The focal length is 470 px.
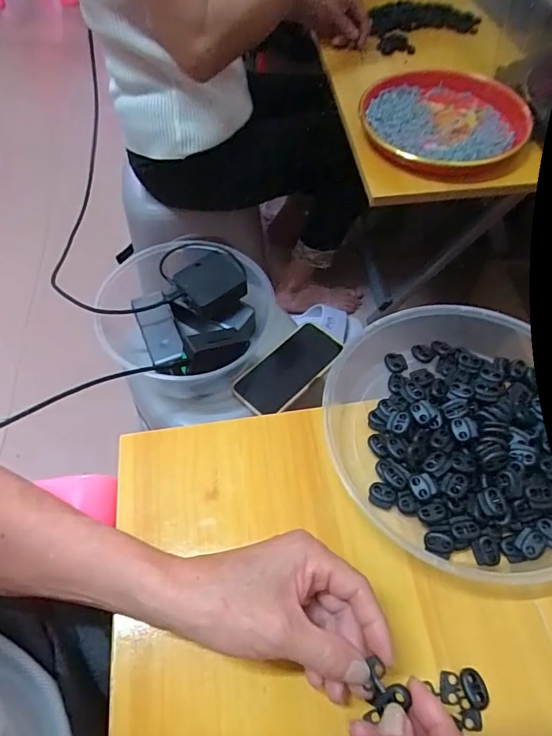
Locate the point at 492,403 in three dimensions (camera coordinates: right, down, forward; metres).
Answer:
(0.181, 0.030, 0.395)

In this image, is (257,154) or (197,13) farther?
(257,154)

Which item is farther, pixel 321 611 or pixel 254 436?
pixel 254 436

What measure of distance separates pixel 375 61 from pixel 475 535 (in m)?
0.773

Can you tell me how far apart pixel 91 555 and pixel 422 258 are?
3.029 ft

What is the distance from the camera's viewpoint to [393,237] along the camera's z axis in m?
1.001

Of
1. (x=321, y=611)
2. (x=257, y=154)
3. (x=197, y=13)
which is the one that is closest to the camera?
(x=321, y=611)

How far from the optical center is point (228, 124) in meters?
0.769

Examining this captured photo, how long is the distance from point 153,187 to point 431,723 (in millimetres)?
869

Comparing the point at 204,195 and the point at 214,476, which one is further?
the point at 204,195

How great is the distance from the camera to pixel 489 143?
630 mm

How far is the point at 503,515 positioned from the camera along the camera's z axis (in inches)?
13.71

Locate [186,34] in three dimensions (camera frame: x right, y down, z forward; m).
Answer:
(-0.121, -0.451, 0.636)

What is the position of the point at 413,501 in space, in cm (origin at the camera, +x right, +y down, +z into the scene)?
(10.5, 10.2, 35.9)

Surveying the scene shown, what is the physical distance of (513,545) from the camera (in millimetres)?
344

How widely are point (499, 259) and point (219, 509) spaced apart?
83.2cm

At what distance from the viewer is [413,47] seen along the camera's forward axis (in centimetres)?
79.5

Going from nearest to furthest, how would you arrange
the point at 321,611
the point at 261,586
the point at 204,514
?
1. the point at 261,586
2. the point at 321,611
3. the point at 204,514

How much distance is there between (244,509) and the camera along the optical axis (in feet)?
1.226

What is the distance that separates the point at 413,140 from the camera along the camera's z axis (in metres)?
0.641

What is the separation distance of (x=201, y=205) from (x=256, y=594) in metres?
0.780

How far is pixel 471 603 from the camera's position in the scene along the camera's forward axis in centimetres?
33.4

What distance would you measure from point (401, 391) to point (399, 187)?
1.021 feet
